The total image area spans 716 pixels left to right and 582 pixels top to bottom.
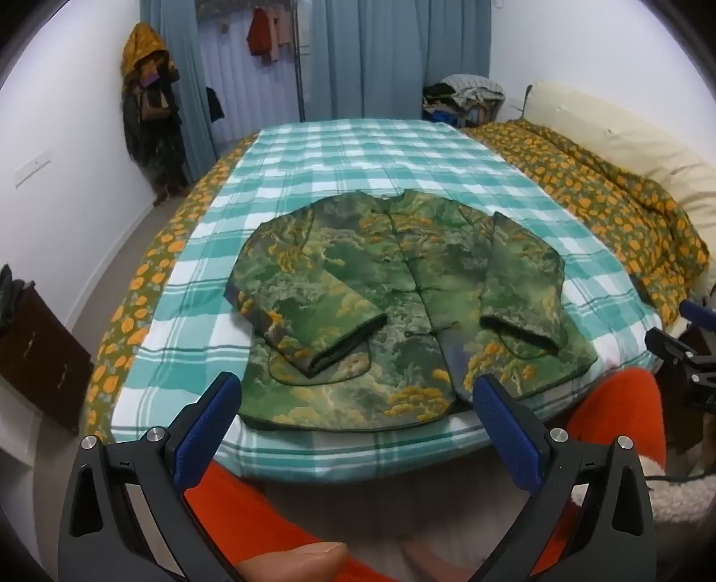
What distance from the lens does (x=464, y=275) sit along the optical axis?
1.489 ft

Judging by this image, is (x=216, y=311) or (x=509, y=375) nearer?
(x=509, y=375)

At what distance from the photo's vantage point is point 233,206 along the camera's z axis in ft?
2.370

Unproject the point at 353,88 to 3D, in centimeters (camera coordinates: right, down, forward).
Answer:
(-1.6, -210.5, 223.8)

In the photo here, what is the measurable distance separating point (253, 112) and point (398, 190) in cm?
296.4

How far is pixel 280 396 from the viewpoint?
12.38 inches

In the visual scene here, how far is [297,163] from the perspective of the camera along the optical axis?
93.0 cm

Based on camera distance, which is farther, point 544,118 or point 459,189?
point 544,118

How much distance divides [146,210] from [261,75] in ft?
6.508

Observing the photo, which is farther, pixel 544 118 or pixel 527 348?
pixel 544 118

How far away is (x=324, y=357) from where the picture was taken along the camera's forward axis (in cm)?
34.6

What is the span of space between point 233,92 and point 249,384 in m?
3.507

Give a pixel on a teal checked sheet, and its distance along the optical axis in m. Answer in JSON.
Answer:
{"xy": [358, 151], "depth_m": 1.010}

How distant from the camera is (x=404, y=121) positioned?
1.483m

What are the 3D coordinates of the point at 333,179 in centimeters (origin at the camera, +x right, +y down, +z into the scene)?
(-6.9, -36.7, 82.1)

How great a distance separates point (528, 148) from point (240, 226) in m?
1.333

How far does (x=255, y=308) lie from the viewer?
0.400m

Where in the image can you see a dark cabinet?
(36, 340)

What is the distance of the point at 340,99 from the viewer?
2316 millimetres
